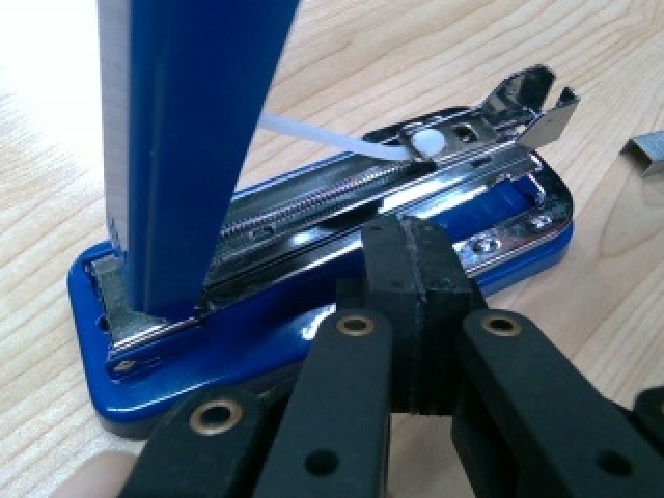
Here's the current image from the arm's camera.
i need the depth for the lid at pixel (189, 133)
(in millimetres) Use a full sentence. Relative to the camera, the lid at pixel (189, 133) sits at a depth of 63 mm.
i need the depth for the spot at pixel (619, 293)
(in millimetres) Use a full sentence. Relative to the camera, the spot at pixel (619, 293) sits at a depth of 124 mm.
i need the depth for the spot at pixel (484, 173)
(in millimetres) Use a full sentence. Relative to the camera, the spot at pixel (484, 173) sits at a depth of 118 mm.
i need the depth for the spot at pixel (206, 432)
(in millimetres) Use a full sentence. Relative to the camera, the spot at pixel (206, 432) sits at a depth of 56 mm.
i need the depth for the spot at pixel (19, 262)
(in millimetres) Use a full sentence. Relative to the camera, the spot at pixel (19, 262) sits at a depth of 126 mm.
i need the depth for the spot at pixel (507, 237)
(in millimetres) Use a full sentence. Relative to the camera, the spot at pixel (507, 237) sits at a depth of 114 mm.
